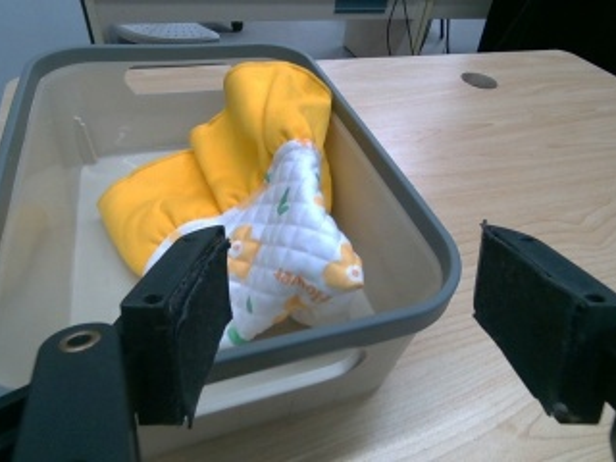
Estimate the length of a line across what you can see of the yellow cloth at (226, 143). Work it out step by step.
Actual size ≈ 16.3 cm
Endpoints: (109, 229), (316, 78)
Size in pixels = √((316 - 109)² + (229 - 78)²) = 256 px
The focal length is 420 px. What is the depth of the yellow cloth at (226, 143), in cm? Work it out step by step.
Depth = focal length · actual size / size in pixels = 420 · 16.3 / 256 = 26.7 cm
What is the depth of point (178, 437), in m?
0.186
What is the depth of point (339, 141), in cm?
27.7
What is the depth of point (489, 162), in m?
0.410
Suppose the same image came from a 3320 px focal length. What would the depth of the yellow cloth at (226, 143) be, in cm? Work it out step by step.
Depth = focal length · actual size / size in pixels = 3320 · 16.3 / 256 = 211.4 cm
